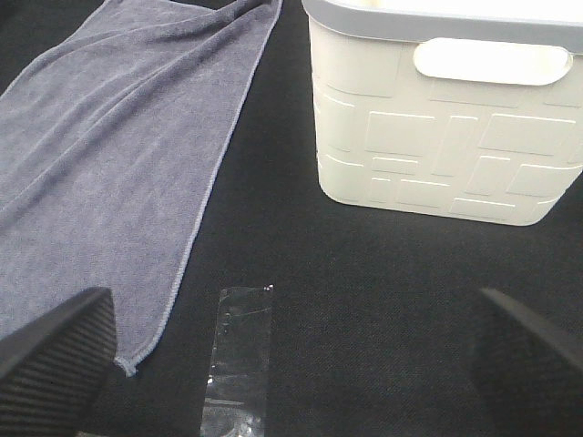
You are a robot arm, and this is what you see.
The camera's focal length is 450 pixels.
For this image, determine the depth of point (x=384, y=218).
approx. 0.419 metres
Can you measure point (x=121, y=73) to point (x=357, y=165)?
approx. 0.350 metres
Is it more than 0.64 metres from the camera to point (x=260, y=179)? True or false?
false
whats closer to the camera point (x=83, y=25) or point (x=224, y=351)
point (x=224, y=351)
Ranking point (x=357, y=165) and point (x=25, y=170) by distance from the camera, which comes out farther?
point (x=25, y=170)
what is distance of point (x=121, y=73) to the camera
approx. 0.561 metres
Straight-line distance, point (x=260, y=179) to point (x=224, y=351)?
approx. 0.174 metres
